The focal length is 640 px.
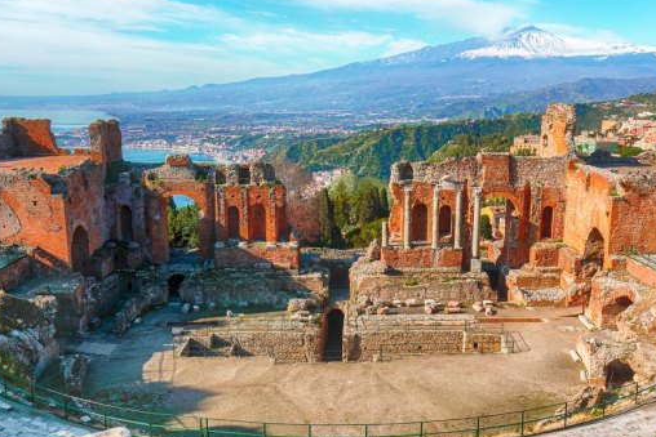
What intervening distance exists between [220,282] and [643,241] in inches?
728

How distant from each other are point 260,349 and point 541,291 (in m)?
13.0

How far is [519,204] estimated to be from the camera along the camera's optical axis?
31361 millimetres

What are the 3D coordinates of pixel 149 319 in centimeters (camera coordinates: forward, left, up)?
(2706, 743, -422)

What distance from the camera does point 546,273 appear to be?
29514 millimetres

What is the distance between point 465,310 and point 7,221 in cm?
1898

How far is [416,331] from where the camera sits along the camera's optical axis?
24.2m

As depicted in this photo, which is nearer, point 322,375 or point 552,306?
point 322,375

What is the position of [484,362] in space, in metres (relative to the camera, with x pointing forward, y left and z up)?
(21.69, -5.40, -4.98)

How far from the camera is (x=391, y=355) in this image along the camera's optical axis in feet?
78.8

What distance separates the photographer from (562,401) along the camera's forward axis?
18551 mm

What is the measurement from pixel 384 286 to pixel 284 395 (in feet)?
33.0

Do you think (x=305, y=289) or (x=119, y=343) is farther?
(x=305, y=289)

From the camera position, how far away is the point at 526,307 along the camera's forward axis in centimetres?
2779

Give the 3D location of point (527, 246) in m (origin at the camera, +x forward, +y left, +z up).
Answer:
(31.80, -10.04, -1.44)

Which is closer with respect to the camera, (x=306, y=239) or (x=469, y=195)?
(x=469, y=195)

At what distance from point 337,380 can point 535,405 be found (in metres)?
6.02

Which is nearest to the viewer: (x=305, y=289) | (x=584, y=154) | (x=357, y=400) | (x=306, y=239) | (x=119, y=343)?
(x=357, y=400)

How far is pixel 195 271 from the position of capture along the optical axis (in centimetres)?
2953

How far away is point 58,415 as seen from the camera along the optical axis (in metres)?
15.3

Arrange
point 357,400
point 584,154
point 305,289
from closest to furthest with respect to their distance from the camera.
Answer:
point 357,400
point 305,289
point 584,154

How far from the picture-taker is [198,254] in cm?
3326

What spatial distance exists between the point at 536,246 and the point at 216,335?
51.9ft
